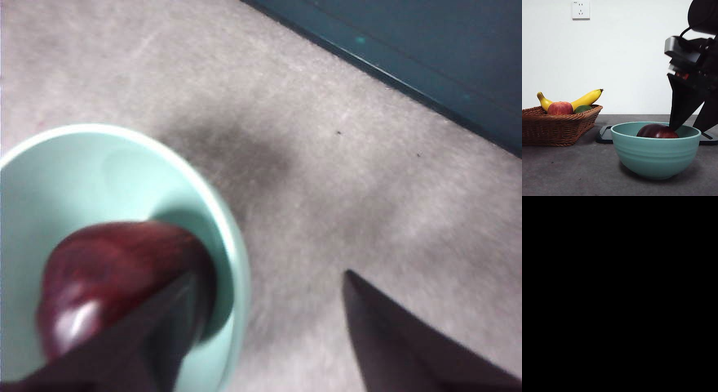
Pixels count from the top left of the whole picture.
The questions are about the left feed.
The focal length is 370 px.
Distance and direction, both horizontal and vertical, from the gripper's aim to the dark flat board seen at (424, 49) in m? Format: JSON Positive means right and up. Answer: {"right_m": 0.064, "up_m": 0.073}
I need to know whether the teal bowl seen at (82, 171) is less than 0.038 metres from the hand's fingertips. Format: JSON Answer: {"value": false}
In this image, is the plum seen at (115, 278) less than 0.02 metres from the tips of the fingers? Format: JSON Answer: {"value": false}
